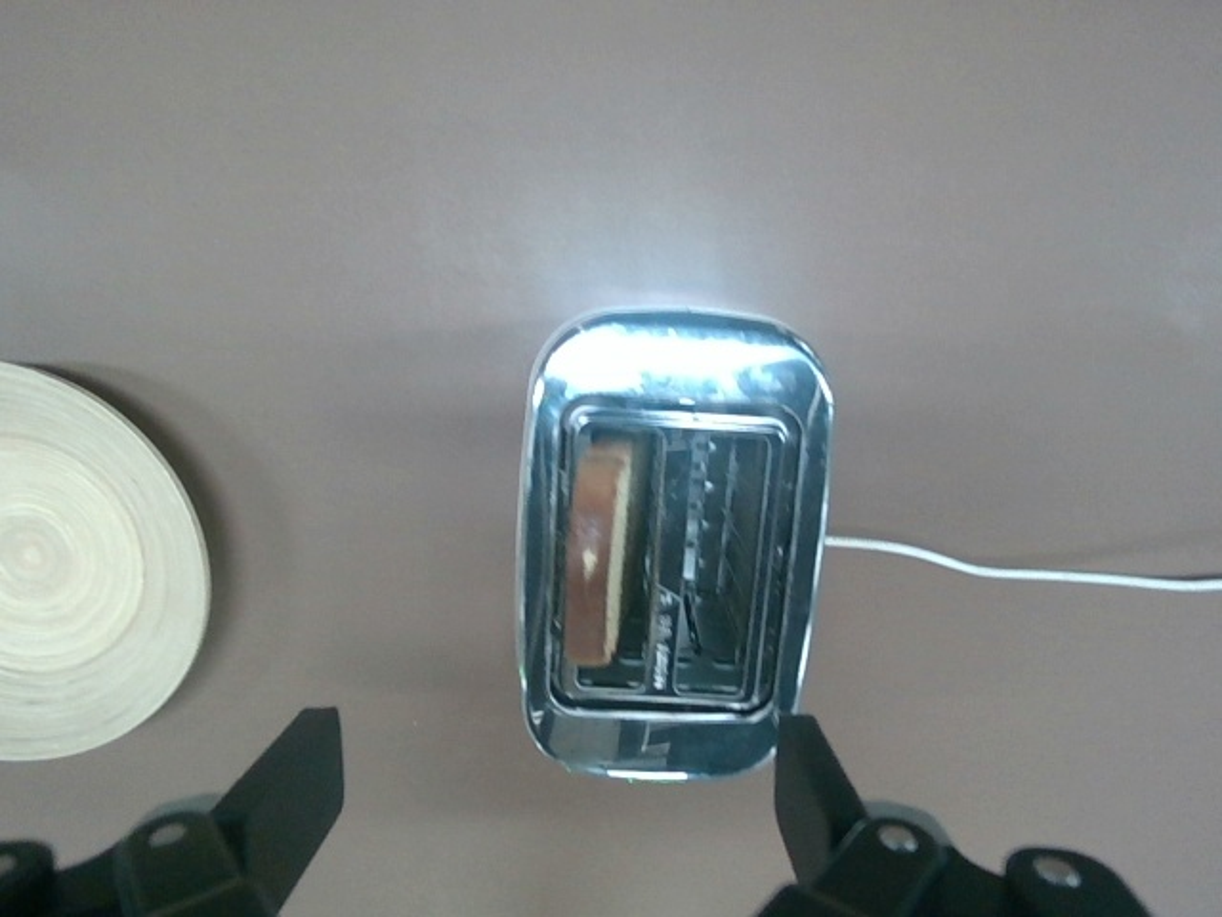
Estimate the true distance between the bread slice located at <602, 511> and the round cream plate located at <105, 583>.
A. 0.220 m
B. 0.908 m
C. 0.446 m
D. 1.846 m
C
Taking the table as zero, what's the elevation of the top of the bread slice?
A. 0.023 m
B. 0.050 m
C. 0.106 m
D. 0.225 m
D
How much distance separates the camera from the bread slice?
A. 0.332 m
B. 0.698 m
A
